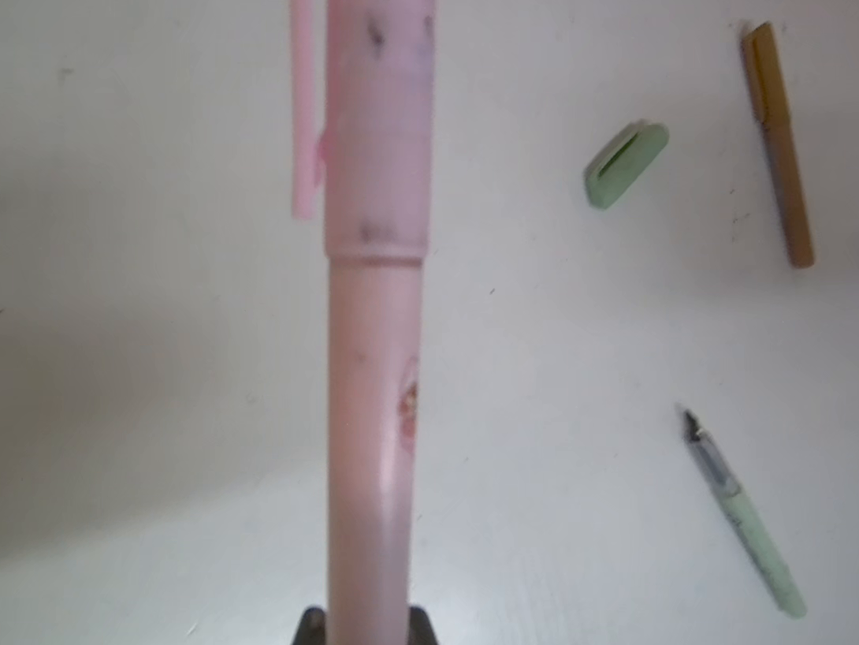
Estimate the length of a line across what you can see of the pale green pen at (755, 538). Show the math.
Actual span ≈ 12.4 cm
Opposite edges: (684, 414), (801, 616)
Span in the image = √((801 - 684)² + (616 - 414)²) = 233 px
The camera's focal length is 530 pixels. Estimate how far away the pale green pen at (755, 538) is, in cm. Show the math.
Distance from the camera = focal length · actual span / span in the image = 530 · 12.4 / 233 = 28.2 cm
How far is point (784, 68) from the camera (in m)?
0.337
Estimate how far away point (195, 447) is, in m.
0.170
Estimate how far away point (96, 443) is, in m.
0.159
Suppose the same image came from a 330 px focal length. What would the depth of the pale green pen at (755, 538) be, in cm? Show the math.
Distance from the camera = focal length · actual span / span in the image = 330 · 12.4 / 233 = 17.6 cm
